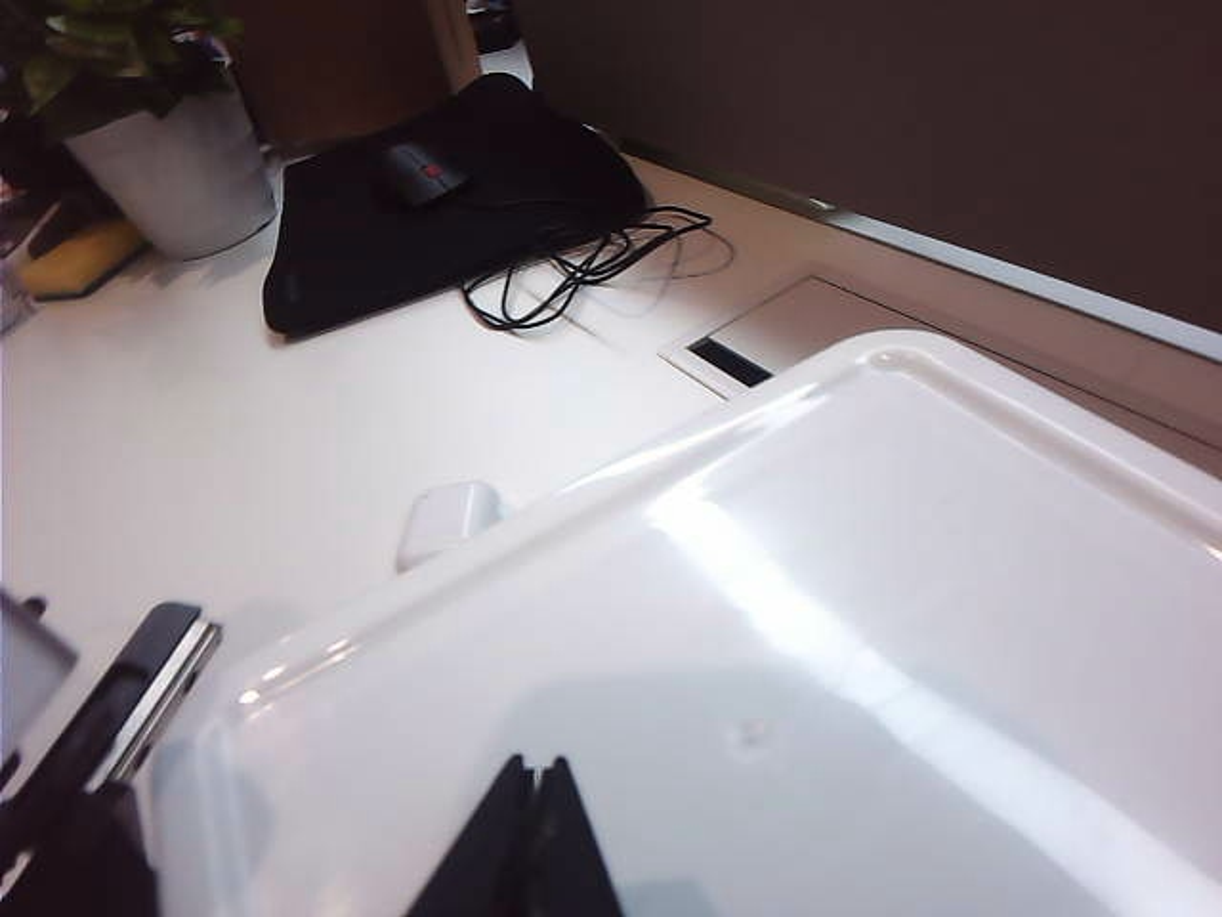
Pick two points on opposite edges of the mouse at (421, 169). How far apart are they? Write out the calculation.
Real span: about 4.7 cm
Endpoints: (396, 195), (436, 155)
Span in pixels = sqrt((436 - 396)^2 + (195 - 155)^2) = 57 px
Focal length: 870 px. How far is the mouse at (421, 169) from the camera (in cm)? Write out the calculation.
Depth = focal length * real span / span in pixels = 870 * 4.7 / 57 = 71.7 cm
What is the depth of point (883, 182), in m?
0.478
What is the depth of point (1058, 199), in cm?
38.8
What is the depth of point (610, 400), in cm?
46.7
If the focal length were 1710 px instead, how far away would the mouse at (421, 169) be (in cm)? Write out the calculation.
Depth = focal length * real span / span in pixels = 1710 * 4.7 / 57 = 141.0 cm
